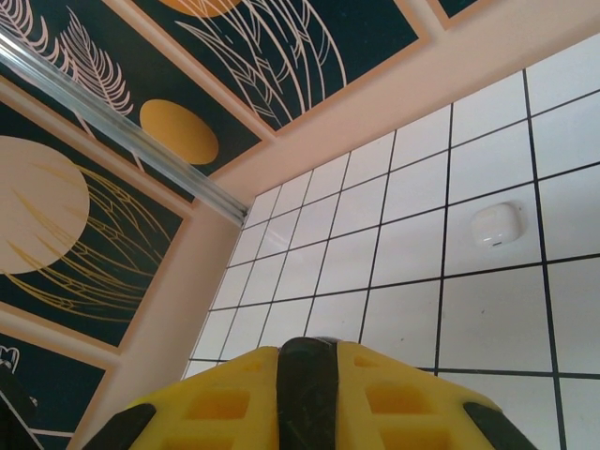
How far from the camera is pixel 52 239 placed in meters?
0.672

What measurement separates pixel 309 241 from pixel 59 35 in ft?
1.880

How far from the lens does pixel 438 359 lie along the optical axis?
1.179 ft

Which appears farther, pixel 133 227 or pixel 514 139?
pixel 133 227

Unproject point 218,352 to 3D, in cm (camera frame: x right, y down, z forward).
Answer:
(-14.2, 21.6, 64.7)

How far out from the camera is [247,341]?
1.983 ft

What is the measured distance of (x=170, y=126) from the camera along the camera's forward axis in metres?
0.776

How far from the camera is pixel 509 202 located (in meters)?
0.398

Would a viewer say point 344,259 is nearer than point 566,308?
No

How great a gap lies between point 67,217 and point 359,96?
22.89 inches

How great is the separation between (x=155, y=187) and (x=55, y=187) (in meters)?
0.194

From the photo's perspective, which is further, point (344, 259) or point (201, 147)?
point (201, 147)

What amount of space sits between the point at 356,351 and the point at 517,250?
1.122 feet

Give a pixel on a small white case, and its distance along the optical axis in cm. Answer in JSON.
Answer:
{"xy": [495, 225], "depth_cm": 38.1}

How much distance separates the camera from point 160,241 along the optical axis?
812mm

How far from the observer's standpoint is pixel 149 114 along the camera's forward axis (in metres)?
0.764

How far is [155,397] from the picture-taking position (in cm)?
6.6

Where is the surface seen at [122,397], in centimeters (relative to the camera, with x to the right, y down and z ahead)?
(-32.9, 31.4, 68.1)
